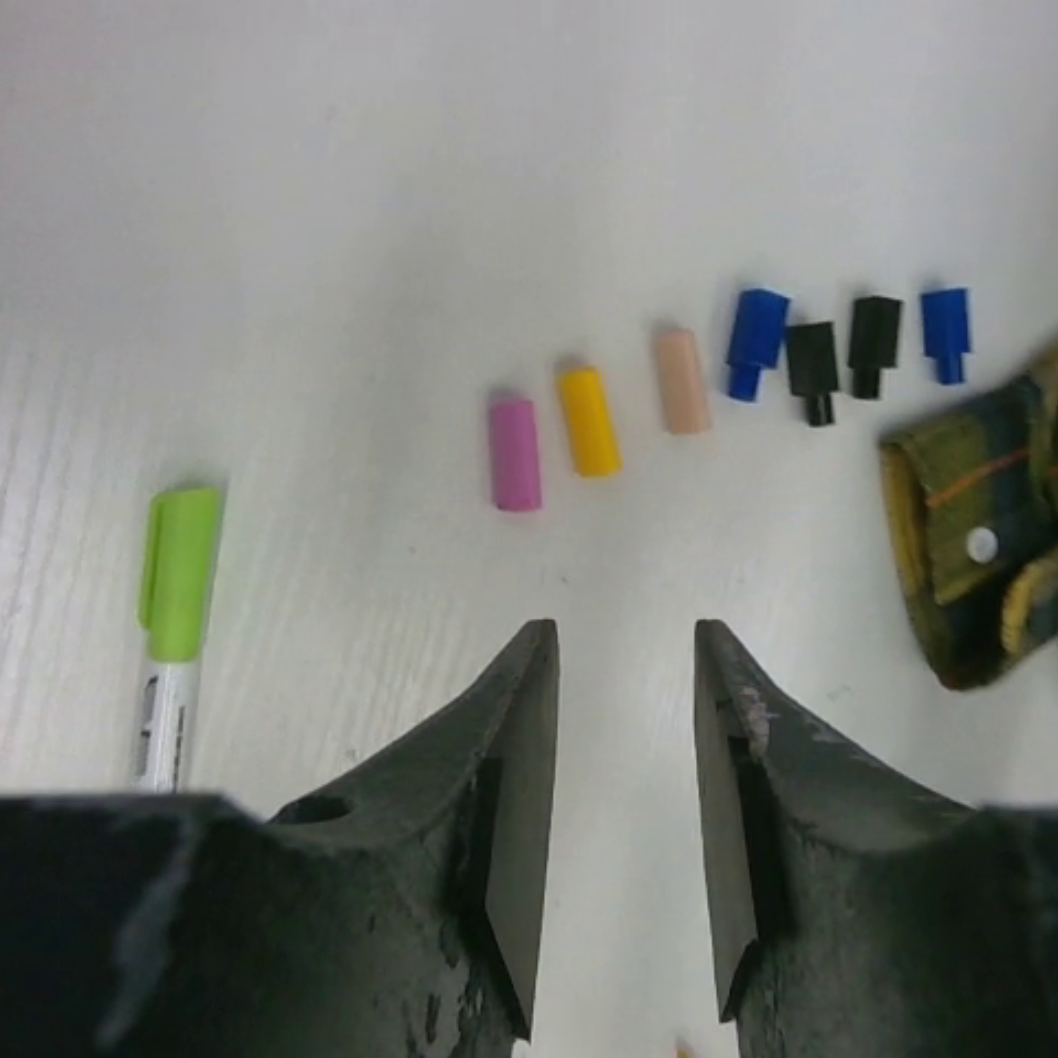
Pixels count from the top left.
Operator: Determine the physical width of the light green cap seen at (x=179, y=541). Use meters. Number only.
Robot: 0.015
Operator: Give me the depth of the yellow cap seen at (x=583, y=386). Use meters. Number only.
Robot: 0.240
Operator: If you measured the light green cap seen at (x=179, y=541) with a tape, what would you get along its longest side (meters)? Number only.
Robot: 0.040
